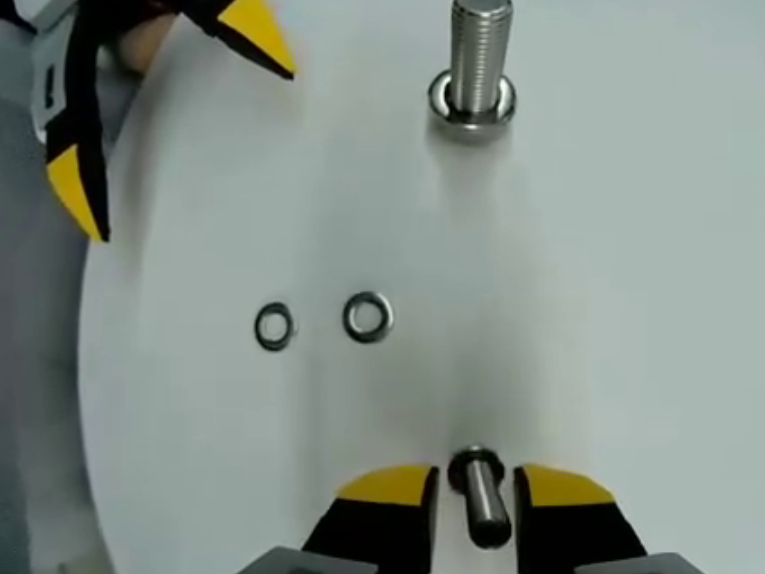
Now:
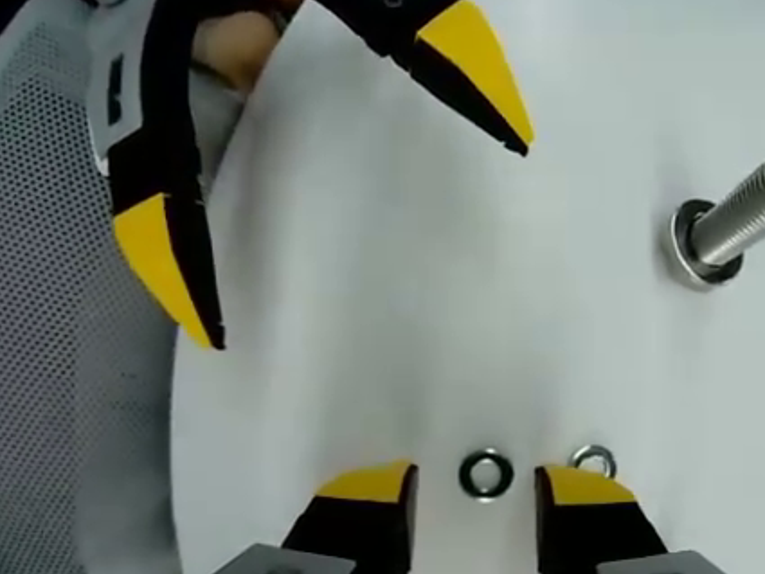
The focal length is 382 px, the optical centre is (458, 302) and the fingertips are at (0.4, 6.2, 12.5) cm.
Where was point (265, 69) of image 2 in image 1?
[154, 60]
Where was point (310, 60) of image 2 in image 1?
[186, 47]
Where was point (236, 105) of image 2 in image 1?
[132, 91]
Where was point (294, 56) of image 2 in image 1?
[175, 46]
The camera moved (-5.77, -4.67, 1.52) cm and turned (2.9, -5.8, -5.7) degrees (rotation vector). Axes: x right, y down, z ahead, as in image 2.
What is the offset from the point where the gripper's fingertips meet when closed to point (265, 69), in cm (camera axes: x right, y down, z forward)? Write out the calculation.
Match in image 1: (154, 60)
Lens distortion: too large to triangulate
Depth ≈ 17.4 cm
Right of the camera ≈ -11.4 cm
Down from the camera ≈ -13.8 cm
From the fingertips = (right, down, depth) − fingertips = (-11.4, -13.8, 17.4) − (0.4, 6.2, 12.5) = (-11.8, -20.0, 4.9) cm
Would closing now pinch that exact spot? no
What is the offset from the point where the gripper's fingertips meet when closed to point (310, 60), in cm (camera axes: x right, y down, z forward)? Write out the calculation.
Match in image 1: (186, 47)
Lens distortion: too large to triangulate
Depth ≈ 17.2 cm
Right of the camera ≈ -8.3 cm
Down from the camera ≈ -13.7 cm
From the fingertips = (right, down, depth) − fingertips = (-8.3, -13.7, 17.2) − (0.4, 6.2, 12.5) = (-8.7, -19.9, 4.7) cm
Would closing now pinch that exact spot? no
